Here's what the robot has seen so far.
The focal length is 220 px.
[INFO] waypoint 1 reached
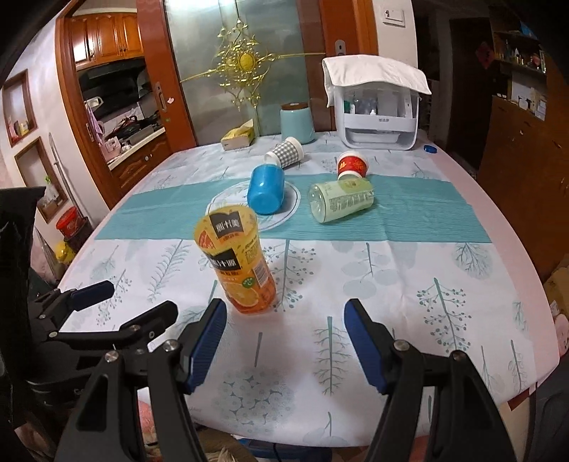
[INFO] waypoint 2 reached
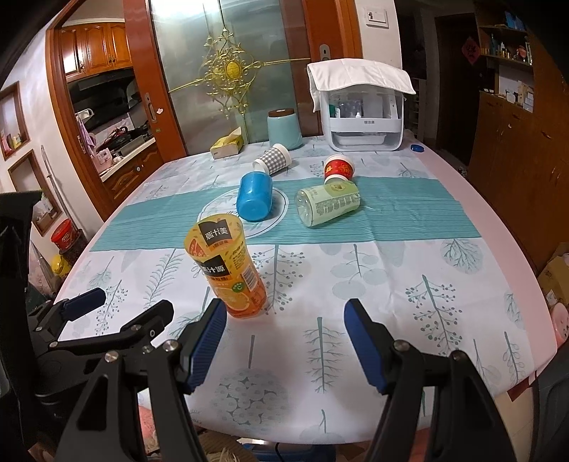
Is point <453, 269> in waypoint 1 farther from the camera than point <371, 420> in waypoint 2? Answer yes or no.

Yes.

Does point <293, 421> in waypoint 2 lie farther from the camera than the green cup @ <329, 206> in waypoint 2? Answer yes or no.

No.

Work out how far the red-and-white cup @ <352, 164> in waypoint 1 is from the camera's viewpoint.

403 mm.

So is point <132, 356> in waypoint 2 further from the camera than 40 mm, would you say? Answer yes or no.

Yes.

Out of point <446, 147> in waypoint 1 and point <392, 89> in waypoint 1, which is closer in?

Point <392, 89> in waypoint 1.

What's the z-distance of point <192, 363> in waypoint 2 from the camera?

70 mm.

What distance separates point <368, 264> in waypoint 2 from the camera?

306 mm.

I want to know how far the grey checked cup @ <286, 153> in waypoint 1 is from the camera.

508 mm.

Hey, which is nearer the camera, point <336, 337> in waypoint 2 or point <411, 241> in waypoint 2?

Point <336, 337> in waypoint 2.

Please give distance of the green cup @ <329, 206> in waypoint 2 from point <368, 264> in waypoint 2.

114 mm.

